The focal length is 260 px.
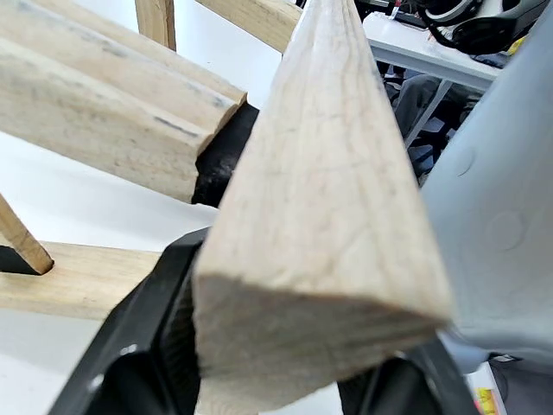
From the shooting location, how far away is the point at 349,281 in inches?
3.06

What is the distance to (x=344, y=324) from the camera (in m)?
0.08

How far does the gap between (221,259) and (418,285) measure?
2.37 inches

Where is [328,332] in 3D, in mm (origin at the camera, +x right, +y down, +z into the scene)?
(17, 36, 85)

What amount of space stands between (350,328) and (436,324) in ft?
0.08

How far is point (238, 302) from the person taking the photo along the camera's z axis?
86 mm

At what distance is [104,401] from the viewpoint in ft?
0.24

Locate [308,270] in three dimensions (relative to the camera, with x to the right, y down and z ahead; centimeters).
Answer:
(1.0, 1.5, 7.9)

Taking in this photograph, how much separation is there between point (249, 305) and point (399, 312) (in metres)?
0.05

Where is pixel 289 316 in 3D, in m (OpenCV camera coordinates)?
(0.005, 0.031, 0.086)

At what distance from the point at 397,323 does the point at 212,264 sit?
60 mm

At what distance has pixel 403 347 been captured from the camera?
0.09 m

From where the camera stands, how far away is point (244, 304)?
87 mm

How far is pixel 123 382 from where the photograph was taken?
8.2 cm

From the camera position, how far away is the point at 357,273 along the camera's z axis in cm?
7.9

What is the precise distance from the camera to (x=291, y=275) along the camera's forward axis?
0.08 meters
